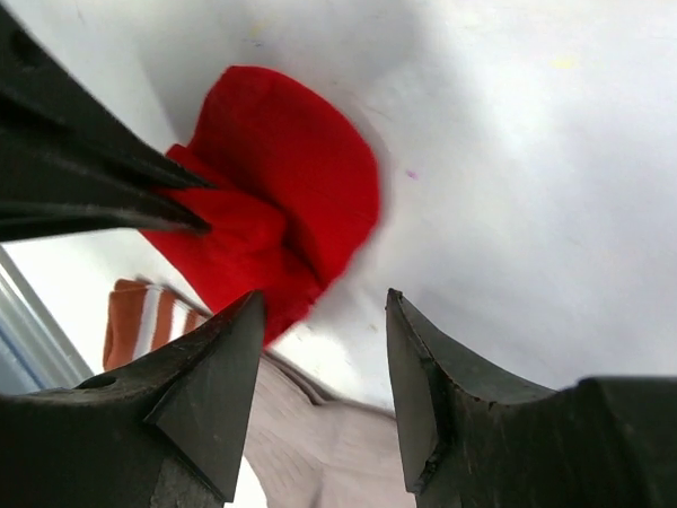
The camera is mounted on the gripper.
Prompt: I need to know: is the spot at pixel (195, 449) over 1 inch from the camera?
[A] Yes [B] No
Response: [A] Yes

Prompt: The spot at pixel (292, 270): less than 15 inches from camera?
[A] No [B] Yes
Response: [B] Yes

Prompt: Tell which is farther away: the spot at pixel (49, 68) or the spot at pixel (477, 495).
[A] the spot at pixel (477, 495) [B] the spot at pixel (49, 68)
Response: [B] the spot at pixel (49, 68)

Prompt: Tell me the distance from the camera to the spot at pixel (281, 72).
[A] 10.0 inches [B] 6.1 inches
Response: [B] 6.1 inches

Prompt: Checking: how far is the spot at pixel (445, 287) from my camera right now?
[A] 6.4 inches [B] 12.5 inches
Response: [A] 6.4 inches

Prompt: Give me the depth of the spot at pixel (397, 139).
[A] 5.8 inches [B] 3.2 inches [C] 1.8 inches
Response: [A] 5.8 inches

